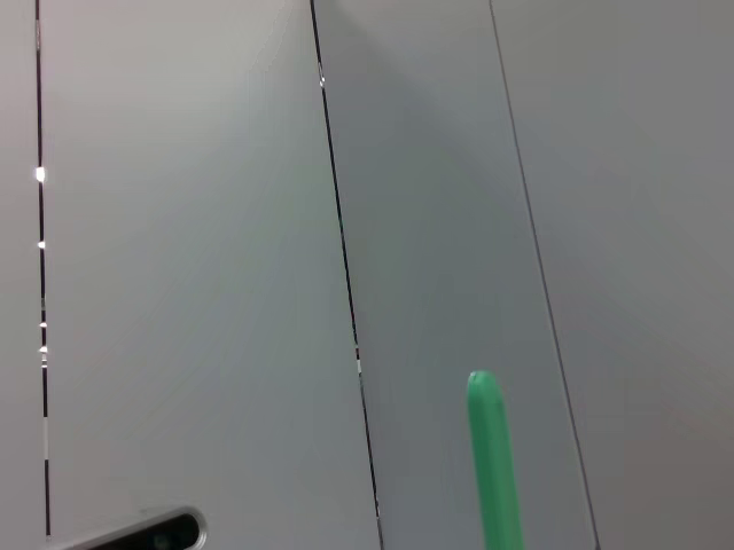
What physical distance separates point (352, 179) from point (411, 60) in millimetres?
208

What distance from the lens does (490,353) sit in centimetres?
73.1

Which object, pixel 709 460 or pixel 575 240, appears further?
pixel 575 240

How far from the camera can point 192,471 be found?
86.2 centimetres

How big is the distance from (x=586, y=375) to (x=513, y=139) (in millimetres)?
245

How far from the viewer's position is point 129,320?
878mm

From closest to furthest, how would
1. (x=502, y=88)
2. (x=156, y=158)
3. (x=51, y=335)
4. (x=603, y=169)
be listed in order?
1. (x=603, y=169)
2. (x=502, y=88)
3. (x=51, y=335)
4. (x=156, y=158)

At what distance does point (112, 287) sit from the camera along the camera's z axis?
0.880 meters

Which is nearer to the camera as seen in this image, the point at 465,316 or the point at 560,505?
the point at 560,505

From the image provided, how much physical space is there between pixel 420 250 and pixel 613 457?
354mm

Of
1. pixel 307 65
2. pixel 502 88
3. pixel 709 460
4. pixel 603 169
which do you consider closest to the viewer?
pixel 709 460

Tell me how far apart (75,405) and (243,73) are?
1.729 feet

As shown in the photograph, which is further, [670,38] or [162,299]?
[162,299]

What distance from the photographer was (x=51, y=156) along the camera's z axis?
2.929 feet

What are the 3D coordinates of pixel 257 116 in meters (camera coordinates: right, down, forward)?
(-0.174, -0.238, 1.032)

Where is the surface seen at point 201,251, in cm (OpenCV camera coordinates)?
(-23.4, -3.4, 94.0)

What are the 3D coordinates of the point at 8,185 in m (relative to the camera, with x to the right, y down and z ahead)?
(-0.450, -0.113, 0.862)

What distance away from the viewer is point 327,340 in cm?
98.4

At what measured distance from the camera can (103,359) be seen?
853 mm

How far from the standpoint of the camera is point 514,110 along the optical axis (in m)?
0.696

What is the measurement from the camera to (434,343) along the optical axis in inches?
32.47

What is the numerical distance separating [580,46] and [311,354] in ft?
1.777

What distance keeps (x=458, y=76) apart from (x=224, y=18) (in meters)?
0.449
